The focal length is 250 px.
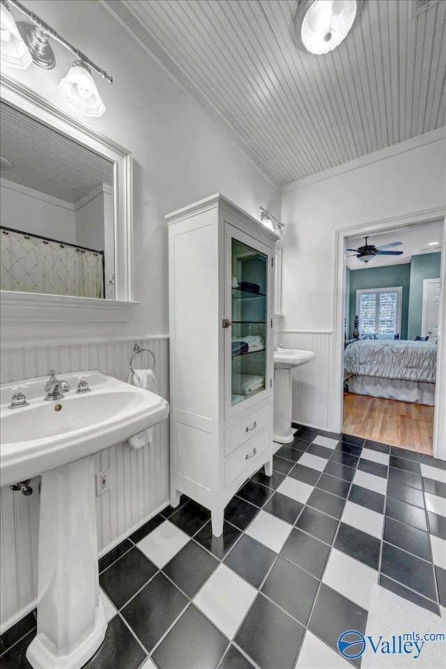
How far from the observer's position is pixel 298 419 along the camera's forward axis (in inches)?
116

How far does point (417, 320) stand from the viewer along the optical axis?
6129 millimetres

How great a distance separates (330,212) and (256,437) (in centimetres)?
241

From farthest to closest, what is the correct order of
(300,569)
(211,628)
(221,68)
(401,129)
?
(401,129) > (221,68) > (300,569) > (211,628)

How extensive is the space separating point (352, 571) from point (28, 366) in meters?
1.75

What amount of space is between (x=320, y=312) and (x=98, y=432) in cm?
255

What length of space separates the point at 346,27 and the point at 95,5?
1.27 metres

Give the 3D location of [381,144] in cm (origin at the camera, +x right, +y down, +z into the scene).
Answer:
(146, -175, 233)

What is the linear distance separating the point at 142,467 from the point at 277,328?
209cm

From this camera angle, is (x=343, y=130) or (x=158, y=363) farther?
(x=343, y=130)

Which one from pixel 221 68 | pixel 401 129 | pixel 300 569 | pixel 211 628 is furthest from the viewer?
pixel 401 129

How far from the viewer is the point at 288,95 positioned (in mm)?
1804

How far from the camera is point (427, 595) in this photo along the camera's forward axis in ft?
3.66

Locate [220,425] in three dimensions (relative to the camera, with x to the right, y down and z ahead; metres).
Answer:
(-0.01, 0.49, 1.37)

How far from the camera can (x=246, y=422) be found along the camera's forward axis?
161 centimetres

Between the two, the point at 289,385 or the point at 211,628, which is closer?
the point at 211,628

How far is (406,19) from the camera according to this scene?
1.35 metres

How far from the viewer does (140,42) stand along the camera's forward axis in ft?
4.61

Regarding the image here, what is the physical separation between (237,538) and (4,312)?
157 centimetres

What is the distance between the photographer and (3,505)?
97 cm

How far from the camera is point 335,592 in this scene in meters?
1.12

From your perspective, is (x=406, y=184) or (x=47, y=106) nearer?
(x=47, y=106)

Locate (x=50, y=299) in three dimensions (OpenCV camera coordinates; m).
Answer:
(-0.70, -0.14, 1.03)
